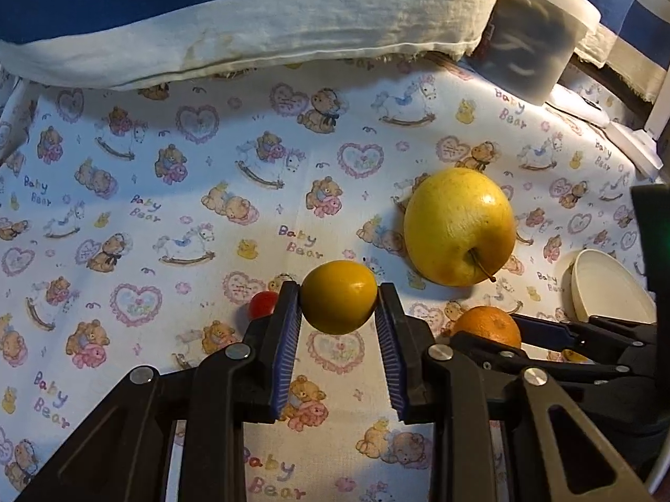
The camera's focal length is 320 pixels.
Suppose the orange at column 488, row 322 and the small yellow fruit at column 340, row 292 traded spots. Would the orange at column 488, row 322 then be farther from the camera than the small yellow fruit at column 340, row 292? no
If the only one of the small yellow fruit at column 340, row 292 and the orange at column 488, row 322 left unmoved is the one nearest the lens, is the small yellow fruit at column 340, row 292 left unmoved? yes
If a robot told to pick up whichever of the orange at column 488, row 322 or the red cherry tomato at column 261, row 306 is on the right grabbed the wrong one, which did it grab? the red cherry tomato
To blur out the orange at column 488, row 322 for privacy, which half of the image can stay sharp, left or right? left
